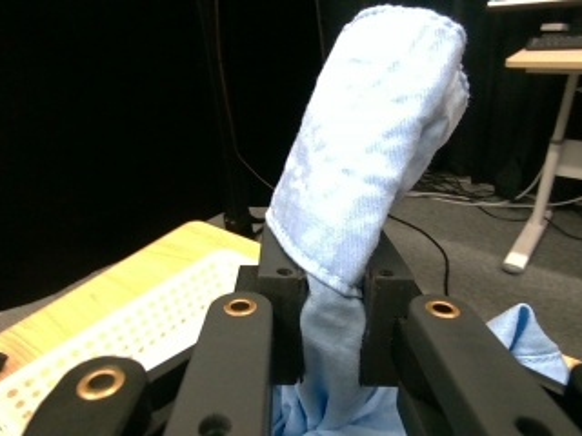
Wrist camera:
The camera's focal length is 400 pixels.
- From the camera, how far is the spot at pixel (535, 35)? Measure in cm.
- 160 centimetres
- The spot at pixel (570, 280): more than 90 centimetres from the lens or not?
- yep
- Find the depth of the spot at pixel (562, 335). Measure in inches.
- 47 inches
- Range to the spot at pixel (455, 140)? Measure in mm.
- 2035 millimetres
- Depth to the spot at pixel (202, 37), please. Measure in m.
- 1.38 metres
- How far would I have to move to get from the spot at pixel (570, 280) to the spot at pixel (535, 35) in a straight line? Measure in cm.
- 98 centimetres
